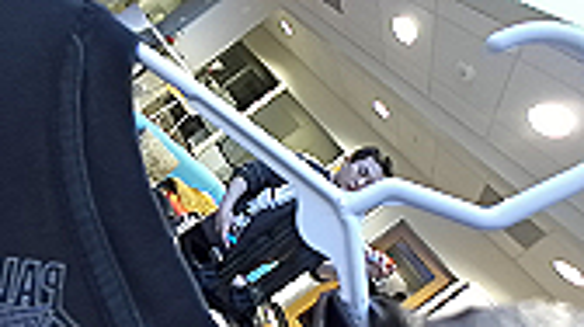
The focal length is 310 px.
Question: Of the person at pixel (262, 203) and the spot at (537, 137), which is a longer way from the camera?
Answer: For the person at pixel (262, 203) versus the spot at (537, 137), the deeper object is the spot at (537, 137).

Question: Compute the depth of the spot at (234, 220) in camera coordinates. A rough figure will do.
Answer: Along the camera's viewing axis, the spot at (234, 220) is 4 ft out.

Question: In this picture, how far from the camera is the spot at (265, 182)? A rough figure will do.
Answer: Relative to the camera, the spot at (265, 182) sits at a depth of 4 ft.

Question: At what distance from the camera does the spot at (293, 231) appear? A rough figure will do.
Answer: Measured from the camera, the spot at (293, 231) is 4 ft away.

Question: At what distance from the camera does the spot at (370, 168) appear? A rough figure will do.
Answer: The range from the camera to the spot at (370, 168) is 4 ft.

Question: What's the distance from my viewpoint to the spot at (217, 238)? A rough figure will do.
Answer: The z-distance from the camera to the spot at (217, 238) is 4 ft.

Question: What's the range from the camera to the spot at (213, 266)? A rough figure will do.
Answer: The spot at (213, 266) appears at a camera distance of 4 ft.

